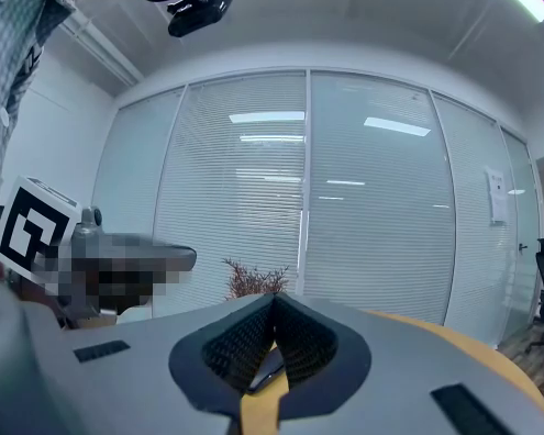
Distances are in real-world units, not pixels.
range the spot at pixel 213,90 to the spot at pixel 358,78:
113.3 cm
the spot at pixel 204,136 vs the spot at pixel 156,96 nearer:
the spot at pixel 204,136
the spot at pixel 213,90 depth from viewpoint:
110.3 cm
